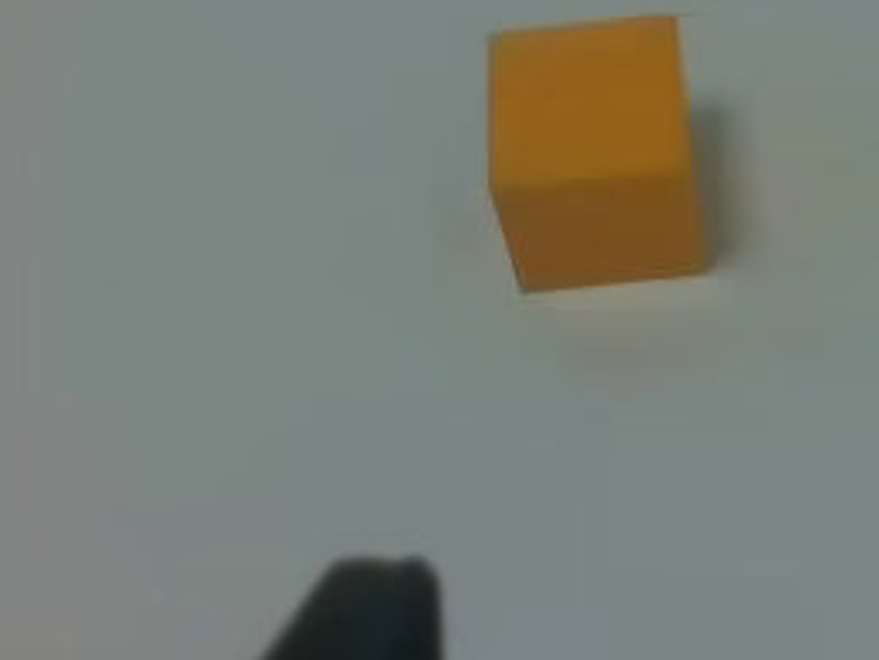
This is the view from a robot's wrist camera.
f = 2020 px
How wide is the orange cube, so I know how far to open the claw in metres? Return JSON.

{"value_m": 0.040}

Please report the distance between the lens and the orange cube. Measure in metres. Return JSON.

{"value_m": 0.391}

